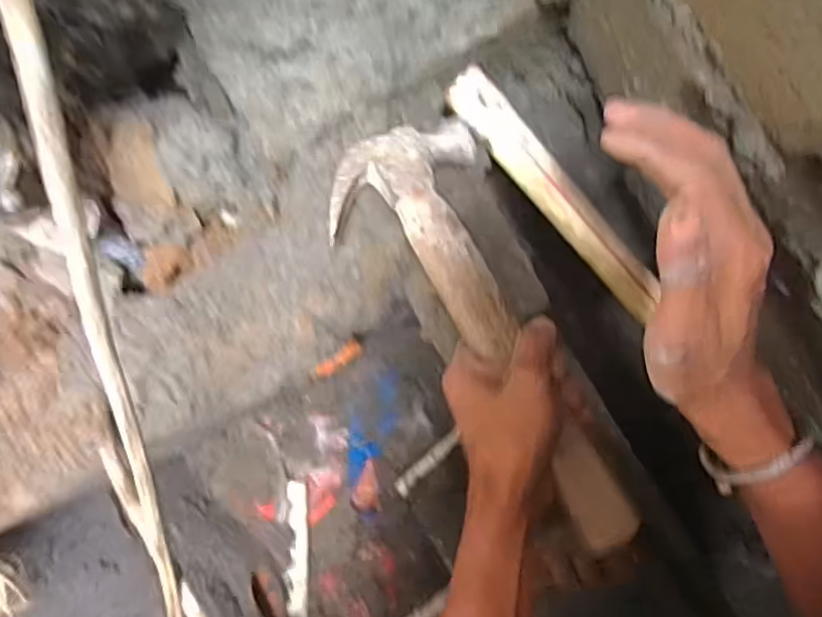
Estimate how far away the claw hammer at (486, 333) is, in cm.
41.5
